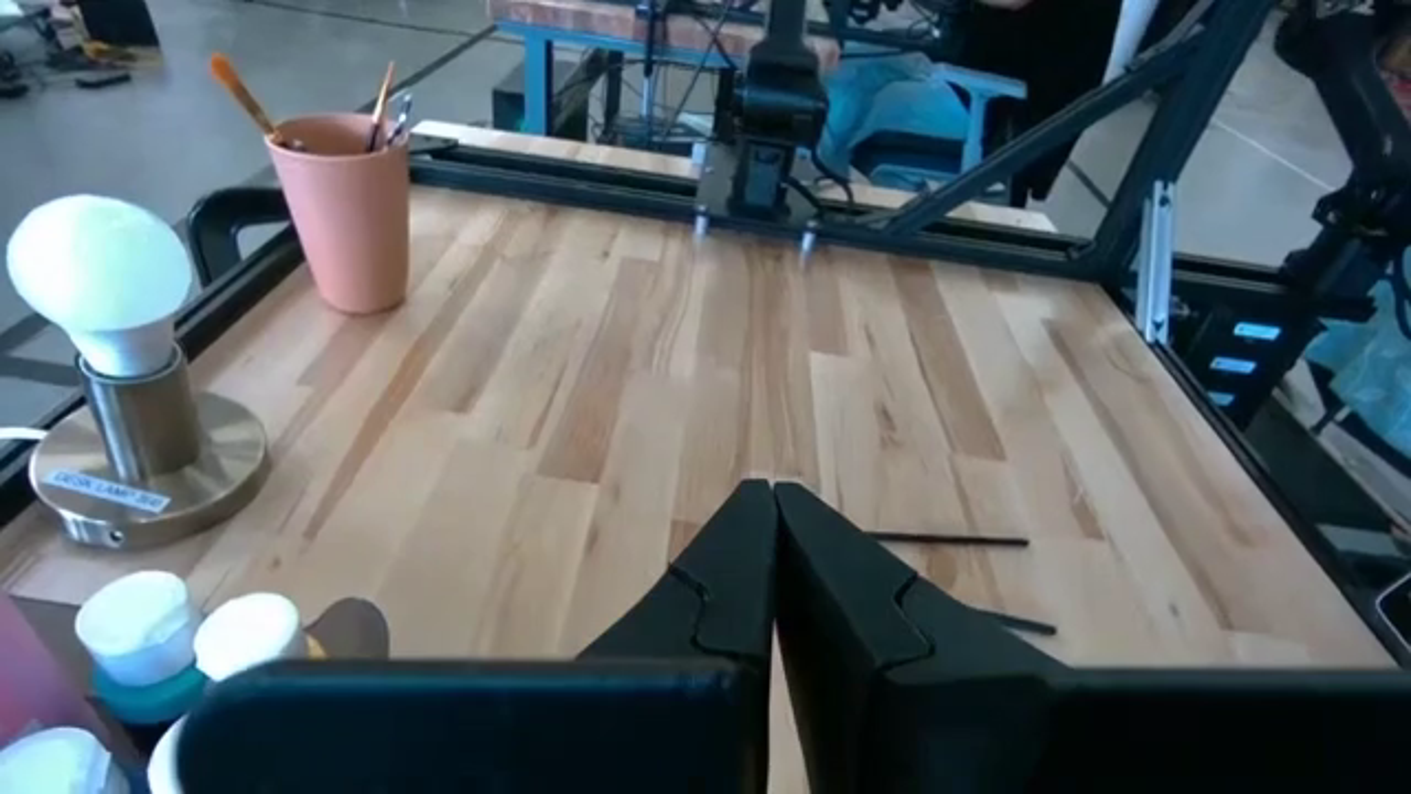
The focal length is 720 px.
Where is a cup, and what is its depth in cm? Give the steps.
Location: (345, 184)
Endpoints: (326, 114), (390, 307)
Span in the image = sqrt((390 - 326)**2 + (307 - 114)**2) = 203 px
Actual span ~ 13.6 cm
Depth = focal length * actual span / span in the image = 720 * 13.6 / 203 = 48.2 cm
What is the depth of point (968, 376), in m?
0.565
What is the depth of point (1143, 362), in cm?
61.8
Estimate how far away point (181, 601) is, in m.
0.213
